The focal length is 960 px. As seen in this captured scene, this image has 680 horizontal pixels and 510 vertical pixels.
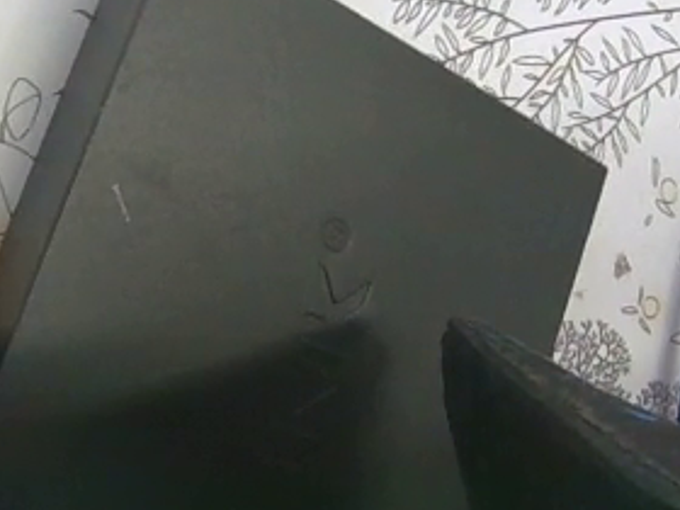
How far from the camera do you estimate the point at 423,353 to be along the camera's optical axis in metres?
0.162

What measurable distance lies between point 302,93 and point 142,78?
0.026 m

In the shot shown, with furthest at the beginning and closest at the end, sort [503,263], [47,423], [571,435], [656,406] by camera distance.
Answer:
[656,406] → [503,263] → [47,423] → [571,435]

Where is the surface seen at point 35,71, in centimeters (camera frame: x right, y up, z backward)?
(-5.1, 3.1, -15.3)

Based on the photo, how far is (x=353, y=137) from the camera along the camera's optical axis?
0.153 metres

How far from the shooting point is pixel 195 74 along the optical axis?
0.138 metres

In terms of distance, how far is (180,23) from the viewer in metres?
0.137

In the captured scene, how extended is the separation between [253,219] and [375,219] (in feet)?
0.072

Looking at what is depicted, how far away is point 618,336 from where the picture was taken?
23.4 centimetres

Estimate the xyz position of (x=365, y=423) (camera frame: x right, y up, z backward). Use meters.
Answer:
(0.004, -0.027, -0.155)

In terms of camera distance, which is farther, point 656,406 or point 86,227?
point 656,406

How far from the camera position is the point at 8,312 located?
0.131m

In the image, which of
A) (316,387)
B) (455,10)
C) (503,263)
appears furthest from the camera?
(455,10)

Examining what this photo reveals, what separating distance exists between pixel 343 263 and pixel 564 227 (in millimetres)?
48

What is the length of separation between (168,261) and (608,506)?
0.069 m

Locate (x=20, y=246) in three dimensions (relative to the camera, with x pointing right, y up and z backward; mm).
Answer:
(-48, 1, -137)

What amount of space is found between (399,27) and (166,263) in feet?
0.273

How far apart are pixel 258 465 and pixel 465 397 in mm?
32

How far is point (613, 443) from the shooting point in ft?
0.320

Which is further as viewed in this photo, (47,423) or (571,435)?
(47,423)

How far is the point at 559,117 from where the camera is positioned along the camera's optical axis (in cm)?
22.0

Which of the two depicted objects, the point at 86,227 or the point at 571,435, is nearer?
the point at 571,435

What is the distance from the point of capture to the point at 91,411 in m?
0.131
